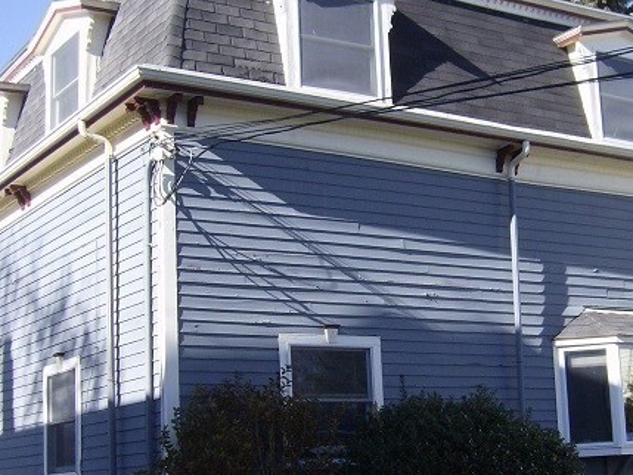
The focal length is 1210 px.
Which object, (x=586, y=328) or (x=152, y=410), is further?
(x=586, y=328)

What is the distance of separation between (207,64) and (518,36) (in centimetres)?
532

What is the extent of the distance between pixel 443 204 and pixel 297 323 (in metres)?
2.62

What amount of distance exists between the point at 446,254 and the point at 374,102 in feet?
6.66

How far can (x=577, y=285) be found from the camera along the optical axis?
15.4m

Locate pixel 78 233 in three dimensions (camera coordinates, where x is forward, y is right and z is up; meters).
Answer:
(14.32, -2.79, 0.04)

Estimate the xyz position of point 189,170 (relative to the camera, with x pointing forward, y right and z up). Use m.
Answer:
(12.69, -1.32, 0.70)

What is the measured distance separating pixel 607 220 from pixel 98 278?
265 inches

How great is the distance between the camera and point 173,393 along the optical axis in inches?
472

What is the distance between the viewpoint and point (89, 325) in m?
13.8

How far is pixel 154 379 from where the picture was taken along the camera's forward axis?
1225cm

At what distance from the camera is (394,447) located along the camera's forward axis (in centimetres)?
1184

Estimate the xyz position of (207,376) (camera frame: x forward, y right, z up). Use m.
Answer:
(12.30, -1.11, -1.42)

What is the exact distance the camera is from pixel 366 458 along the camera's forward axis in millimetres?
11948

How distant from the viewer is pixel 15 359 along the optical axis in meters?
16.0

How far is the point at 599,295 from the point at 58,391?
693 cm

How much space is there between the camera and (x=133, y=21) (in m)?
14.1

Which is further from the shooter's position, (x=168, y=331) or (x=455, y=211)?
(x=455, y=211)

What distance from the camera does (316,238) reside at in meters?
13.4

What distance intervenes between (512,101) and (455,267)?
8.06 feet
